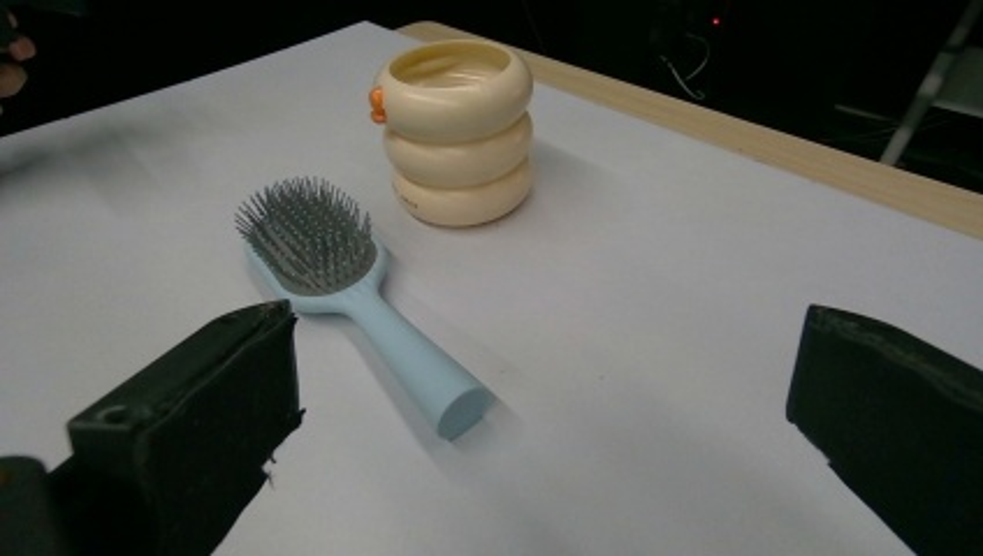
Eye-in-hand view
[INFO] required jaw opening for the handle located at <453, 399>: 2.5 centimetres
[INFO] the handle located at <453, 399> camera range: 22.2 centimetres
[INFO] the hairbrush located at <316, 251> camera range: 30.7 centimetres
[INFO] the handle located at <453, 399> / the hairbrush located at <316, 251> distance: 14.2 centimetres
